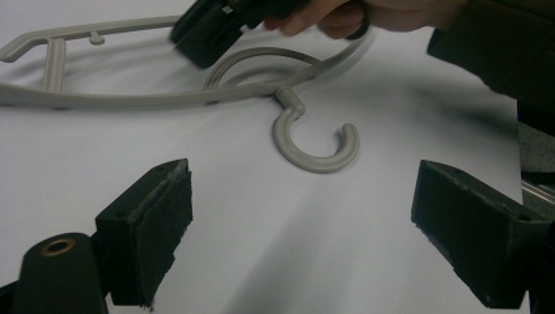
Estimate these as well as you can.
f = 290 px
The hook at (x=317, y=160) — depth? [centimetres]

21.1 cm

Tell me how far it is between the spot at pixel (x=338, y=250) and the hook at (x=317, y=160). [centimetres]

6.7 cm

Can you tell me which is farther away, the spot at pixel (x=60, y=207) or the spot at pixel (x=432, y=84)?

the spot at pixel (x=432, y=84)

